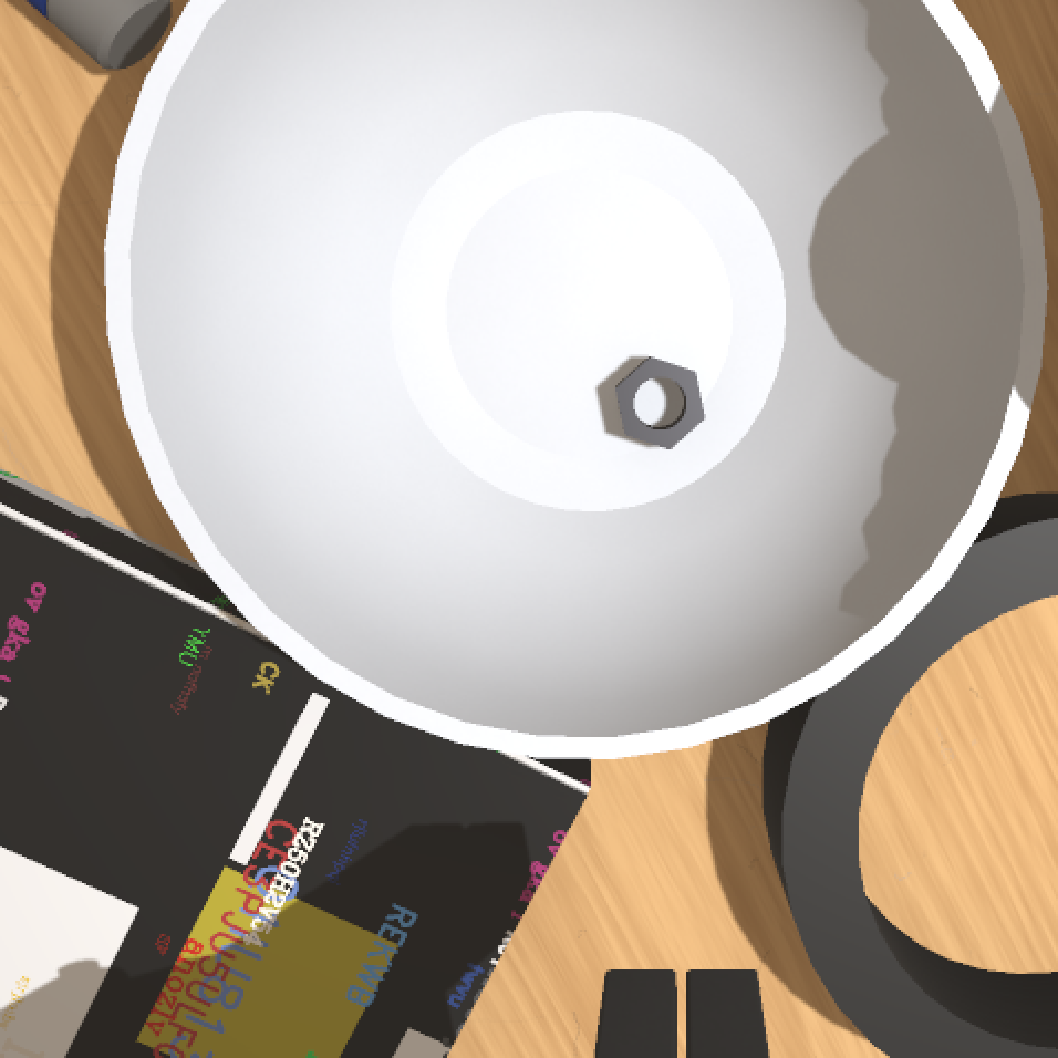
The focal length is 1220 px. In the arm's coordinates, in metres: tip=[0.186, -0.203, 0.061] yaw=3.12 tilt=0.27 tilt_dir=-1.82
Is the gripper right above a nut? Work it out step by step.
Nut: pixel (680, 423)
Going straight down, the gripper lands at: (652, 776)
Gap right in the image ≈ 0.005 m
Gap up in the image ≈ 0.062 m
Image right, in the arm's axes = (cos(yaw), sin(yaw)) = (cos(3.12), sin(3.12)) = (-1.000, 0.022)
Image up, in the arm's axes = (-sin(yaw), cos(yaw)) = (-0.022, -1.000)
Move = gap right * image right + gap up * image up = 0.005 * (-1.000, 0.022) + 0.062 * (-0.022, -1.000) = (-0.006, -0.062) m
Target = tip + move = (0.186, -0.203) + (-0.006, -0.062) = (0.180, -0.265) m
Distance to move = sqrt((-0.006)^2 + (-0.062)^2) = 0.062 m
Lined up (within 0.02 m)? 0.062 >= 0.02, so no
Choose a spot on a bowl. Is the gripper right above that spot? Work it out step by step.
Bowl: pixel (483, 306)
Going straight down, the gripper lands at: (652, 776)
Gap right in the image ≈ -0.026 m
Gap up in the image ≈ 0.080 m
Image right, in the arm's axes = (cos(yaw), sin(yaw)) = (cos(3.12), sin(3.12)) = (-1.000, 0.022)
Image up, in the arm's axes = (-sin(yaw), cos(yaw)) = (-0.022, -1.000)
Move = gap right * image right + gap up * image up = -0.026 * (-1.000, 0.022) + 0.080 * (-0.022, -1.000) = (0.024, -0.081) m
Target = tip + move = (0.186, -0.203) + (0.024, -0.081) = (0.210, -0.284) m
Distance to move = sqrt(0.024^2 + (-0.081)^2) = 0.084 m
Lined up (within 0.02 m)? 0.084 >= 0.02, so no
